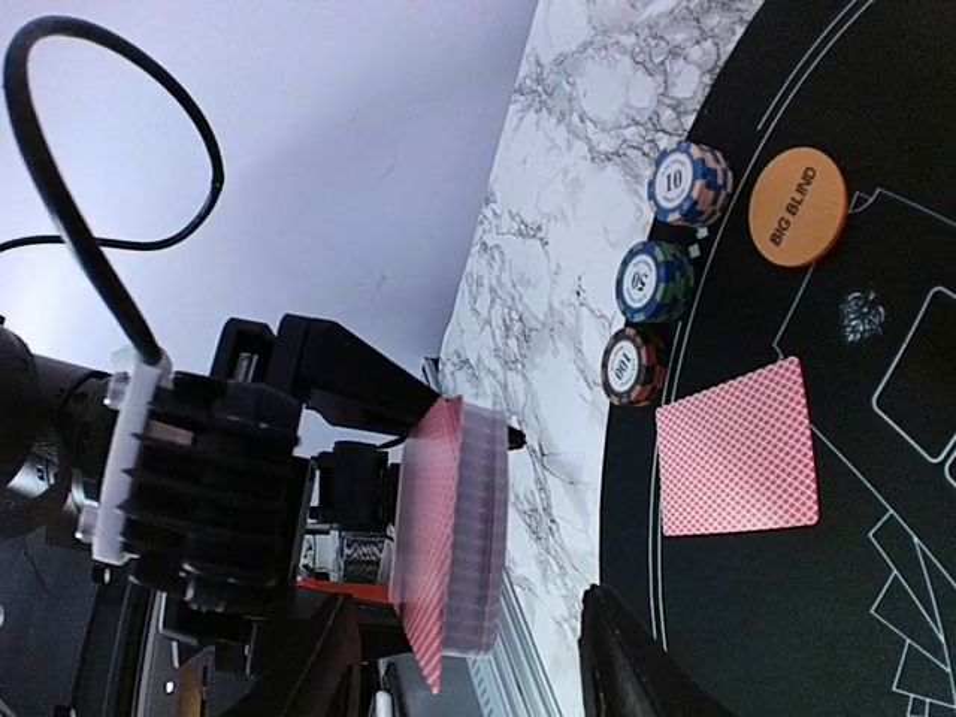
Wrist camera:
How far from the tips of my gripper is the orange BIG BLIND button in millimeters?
Approx. 184 millimeters
